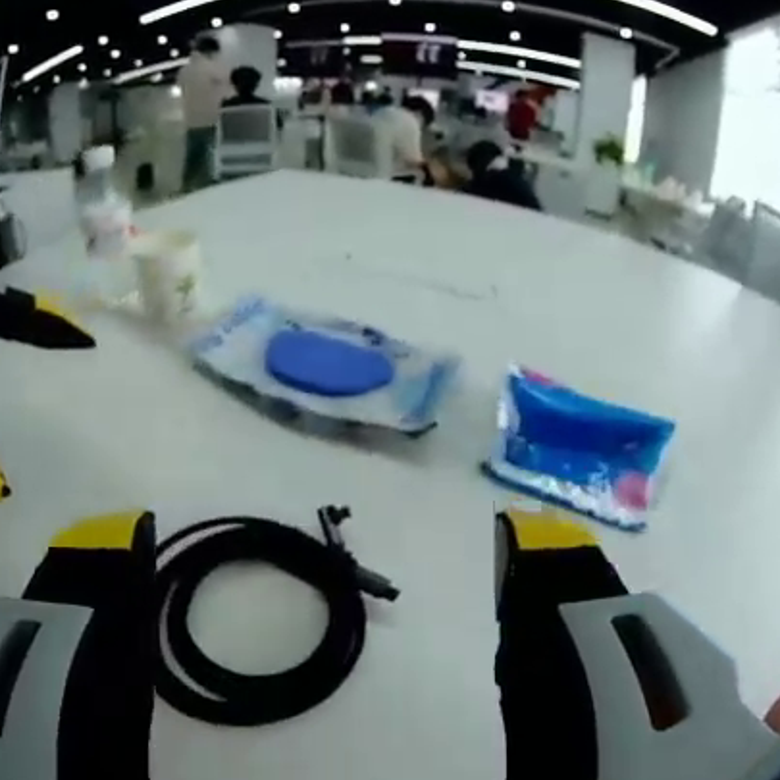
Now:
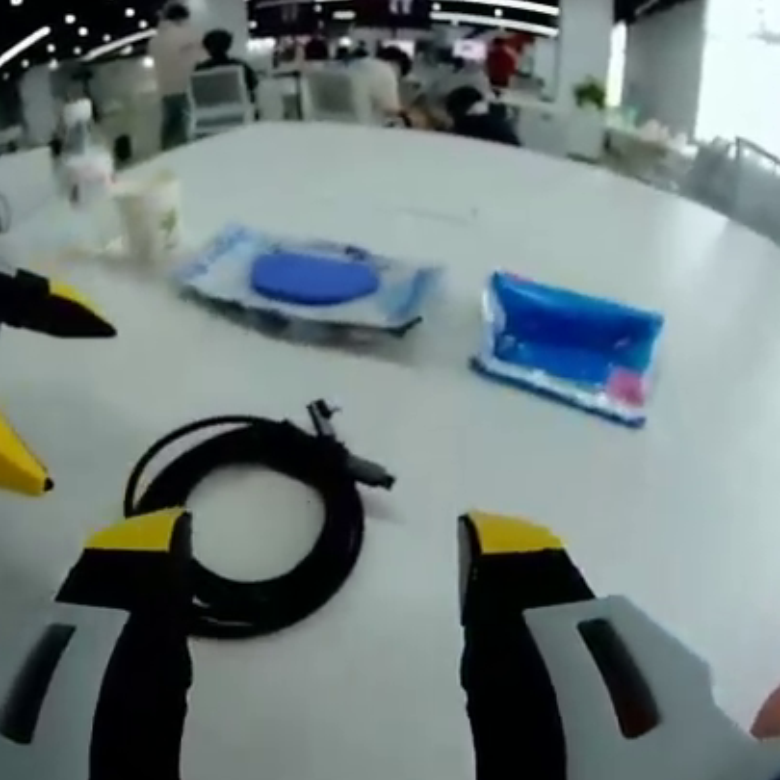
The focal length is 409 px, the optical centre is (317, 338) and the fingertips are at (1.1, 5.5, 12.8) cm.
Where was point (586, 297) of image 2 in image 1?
[600, 402]
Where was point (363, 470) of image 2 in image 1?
[368, 581]
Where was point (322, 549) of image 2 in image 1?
[325, 649]
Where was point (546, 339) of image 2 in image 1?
[557, 442]
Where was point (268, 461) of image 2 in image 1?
[274, 560]
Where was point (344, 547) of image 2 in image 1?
[346, 649]
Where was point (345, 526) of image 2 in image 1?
[347, 630]
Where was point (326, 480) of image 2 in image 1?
[331, 586]
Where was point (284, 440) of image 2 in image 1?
[291, 542]
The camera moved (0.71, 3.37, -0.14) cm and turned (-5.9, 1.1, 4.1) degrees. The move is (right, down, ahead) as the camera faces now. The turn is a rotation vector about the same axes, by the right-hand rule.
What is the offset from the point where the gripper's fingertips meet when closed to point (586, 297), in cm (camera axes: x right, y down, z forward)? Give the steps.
Same point in image 1: (600, 402)
Lens distortion: too large to triangulate
Depth by eye ≈ 23.4 cm
Right of the camera ≈ 18.3 cm
Down from the camera ≈ -2.8 cm
From the fingertips = (right, down, depth) - fingertips = (18.3, -2.8, 23.4) - (1.1, 5.5, 12.8) = (17.2, -8.3, 10.6) cm
Would the fingertips close on that exact spot? no
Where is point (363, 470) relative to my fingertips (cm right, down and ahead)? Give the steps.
Same point in image 1: (368, 581)
Lens distortion: too large to triangulate
Depth by eye ≈ 17.3 cm
Right of the camera ≈ 2.0 cm
Down from the camera ≈ 5.8 cm
From the fingertips = (right, down, depth) - fingertips = (2.0, 5.8, 17.3) - (1.1, 5.5, 12.8) = (0.9, 0.3, 4.5) cm
Would the fingertips close on that exact spot? no
